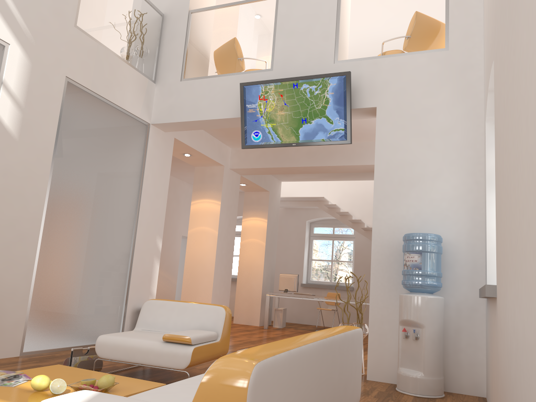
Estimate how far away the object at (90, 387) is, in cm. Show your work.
Opposite edges: (67, 385), (112, 387)
Real size ≈ 27.6 cm
Size in the image = sqrt((112 - 67)^2 + (387 - 385)^2) = 45 px
Focal length ≈ 460 px
Distance = focal length * real size / size in the image = 460 * 27.6 / 45 = 282.1 cm
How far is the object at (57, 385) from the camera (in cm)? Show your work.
Opposite edges: (49, 386), (66, 386)
Real size ≈ 10.3 cm
Size in the image = 66 - 49 = 17 px
Distance = focal length * real size / size in the image = 460 * 10.3 / 17 = 278.7 cm
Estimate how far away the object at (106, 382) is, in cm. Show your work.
Opposite edges: (96, 382), (114, 382)
Real size ≈ 11.4 cm
Size in the image = 114 - 96 = 18 px
Distance = focal length * real size / size in the image = 460 * 11.4 / 18 = 291.3 cm
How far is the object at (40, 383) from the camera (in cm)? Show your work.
Opposite edges: (30, 382), (50, 382)
Real size ≈ 12.1 cm
Size in the image = 50 - 30 = 20 px
Distance = focal length * real size / size in the image = 460 * 12.1 / 20 = 278.3 cm
